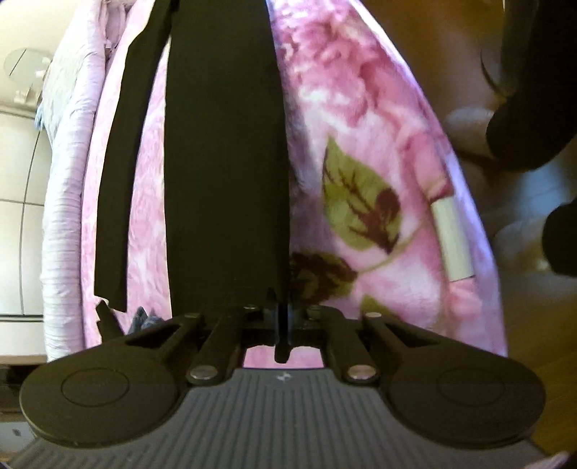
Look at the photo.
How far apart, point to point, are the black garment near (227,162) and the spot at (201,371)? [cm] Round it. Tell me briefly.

Somewhere around 22 cm.

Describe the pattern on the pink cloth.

The pink cloth has a floral pattern with pink flowers and green leaves.

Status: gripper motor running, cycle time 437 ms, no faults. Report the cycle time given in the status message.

The cycle time is 437 ms.

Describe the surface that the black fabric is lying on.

The black fabric is lying on a pink floral cloth covering.

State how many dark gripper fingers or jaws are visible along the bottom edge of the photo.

There are two dark gripper jaws along the bottom edge.

